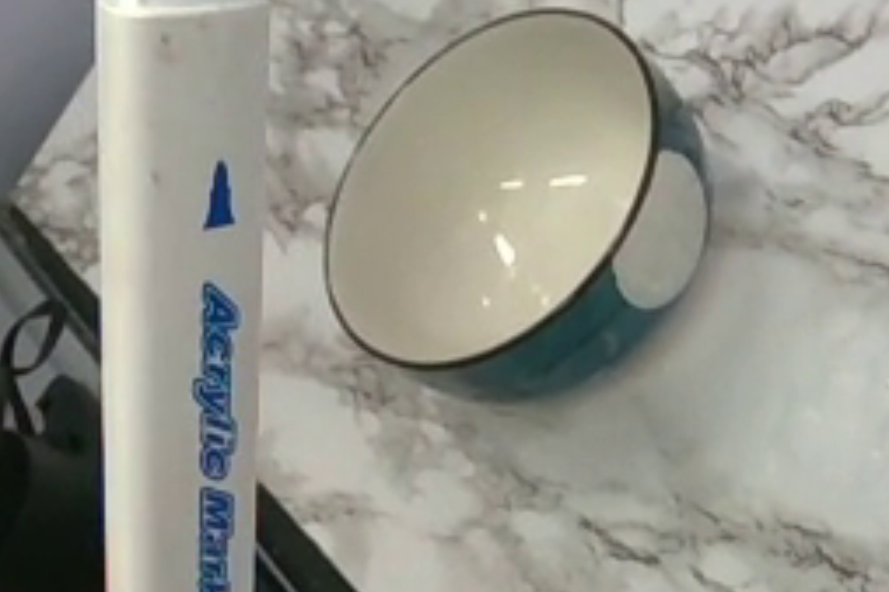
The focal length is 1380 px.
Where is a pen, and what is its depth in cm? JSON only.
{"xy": [180, 15], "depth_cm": 9.0}
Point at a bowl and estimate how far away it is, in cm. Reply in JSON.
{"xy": [519, 208], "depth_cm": 43.5}
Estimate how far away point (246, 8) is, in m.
0.092
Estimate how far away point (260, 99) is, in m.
0.096
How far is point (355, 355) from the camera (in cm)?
49.9
